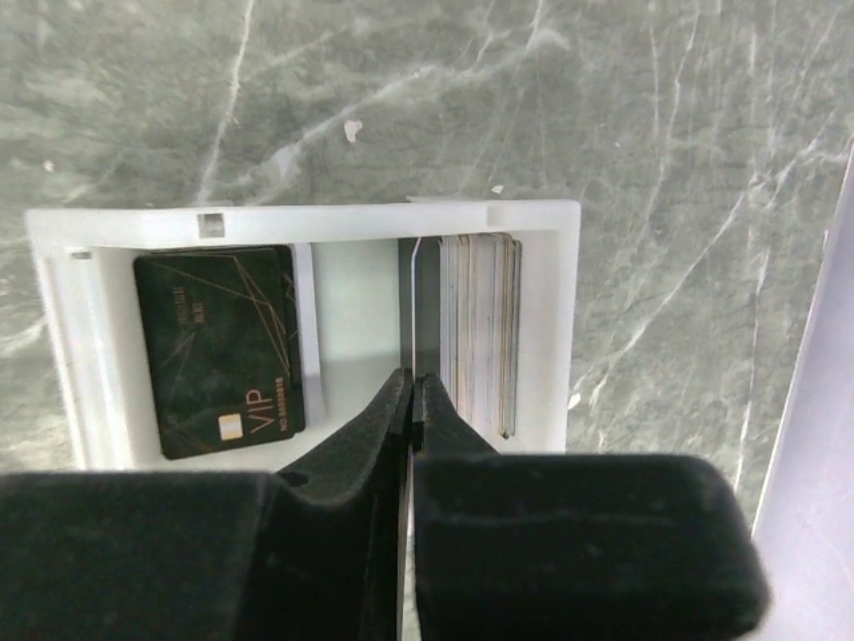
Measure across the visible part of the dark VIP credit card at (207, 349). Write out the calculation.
Physical size ≈ 5.9 cm
Edges: (148, 358), (297, 337)
Size in pixels = √((297 - 148)² + (358 - 337)²) = 150 px
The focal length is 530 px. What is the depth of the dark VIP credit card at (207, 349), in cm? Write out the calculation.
Depth = focal length × physical size / size in pixels = 530 × 5.9 / 150 = 20.8 cm
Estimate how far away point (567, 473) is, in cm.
3.4
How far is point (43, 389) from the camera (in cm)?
20.7
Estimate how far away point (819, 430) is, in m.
0.42
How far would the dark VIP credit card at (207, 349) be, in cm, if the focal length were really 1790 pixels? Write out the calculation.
Depth = focal length × physical size / size in pixels = 1790 × 5.9 / 150 = 70.4 cm
